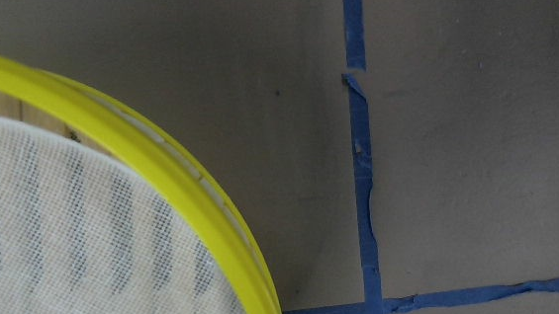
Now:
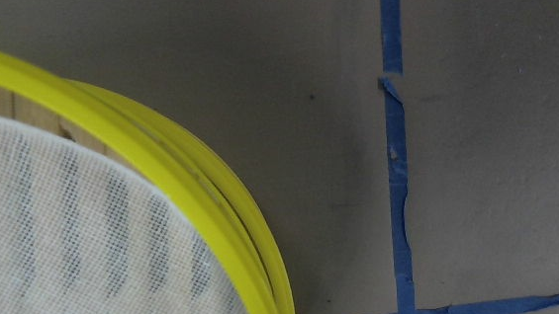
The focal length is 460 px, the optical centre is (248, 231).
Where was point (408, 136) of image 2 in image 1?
[372, 131]
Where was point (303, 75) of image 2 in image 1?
[268, 72]
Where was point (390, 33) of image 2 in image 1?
[353, 30]
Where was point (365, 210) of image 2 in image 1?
[332, 203]
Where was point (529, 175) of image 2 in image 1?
[491, 167]
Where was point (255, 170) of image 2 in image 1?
[224, 165]
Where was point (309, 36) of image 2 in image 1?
[274, 33]
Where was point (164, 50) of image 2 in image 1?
[133, 49]
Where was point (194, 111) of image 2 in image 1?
[163, 108]
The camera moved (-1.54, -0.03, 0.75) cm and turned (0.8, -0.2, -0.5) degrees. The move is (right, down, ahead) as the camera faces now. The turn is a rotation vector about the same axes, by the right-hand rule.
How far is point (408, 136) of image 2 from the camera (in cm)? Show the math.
Same point in image 1: (372, 131)
Lens distortion: small
Corrected for the turn = (372, 131) rotated by (-0.8, 0.2, 0.5) degrees = (374, 139)
Parallax in x = 374 - 408 = -34 px
Pixels from centre = 374 - 248 = 126 px
Depth = (focal length · move right - pixels from centre · move ahead) / parallax = (460 · (-1.54) - 126 · 0.75) / (-34) = (-708.4 - 94.5) / (-34) = -802.9 / (-34) = 23.6 cm
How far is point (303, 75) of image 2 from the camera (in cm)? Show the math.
Same point in image 1: (268, 72)
Lens distortion: small
Corrected for the turn = (268, 72) rotated by (-0.8, 0.2, 0.5) degrees = (271, 79)
Parallax in x = 271 - 303 = -32 px
Pixels from centre = 271 - 248 = 23 px
Depth = (focal length · move right - pixels from centre · move ahead) / parallax = (460 · (-1.54) - 23 · 0.75) / (-32) = (-708.4 - 17.25) / (-32) = -725.65 / (-32) = 22.7 cm
